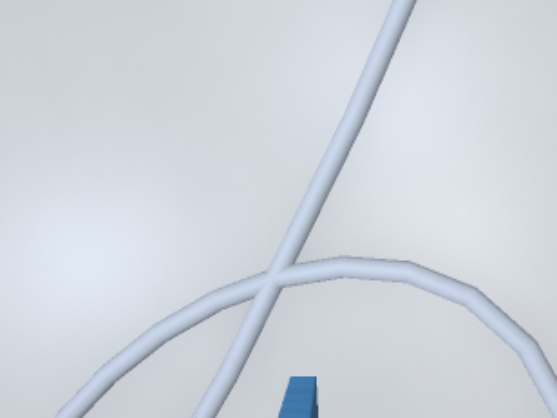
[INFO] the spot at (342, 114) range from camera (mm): 197
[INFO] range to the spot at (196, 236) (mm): 210
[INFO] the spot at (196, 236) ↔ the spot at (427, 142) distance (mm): 73
